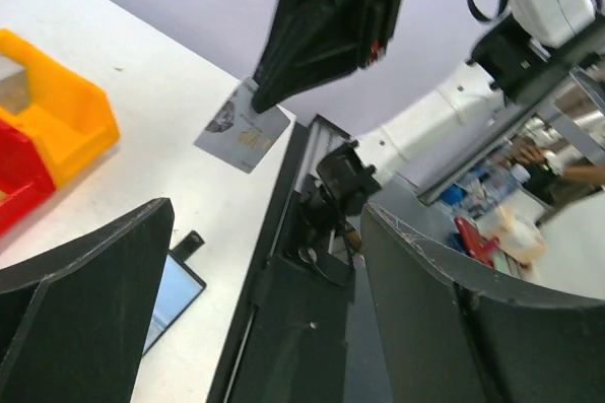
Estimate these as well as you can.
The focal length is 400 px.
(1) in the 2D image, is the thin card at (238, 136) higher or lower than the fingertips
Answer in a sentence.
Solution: In the 2D image, the thin card at (238, 136) appears higher than the fingertips.
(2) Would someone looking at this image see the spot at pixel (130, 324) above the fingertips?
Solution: No.
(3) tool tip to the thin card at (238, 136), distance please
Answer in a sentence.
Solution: Measured from the fingertips, the thin card at (238, 136) is 123 millimetres away.
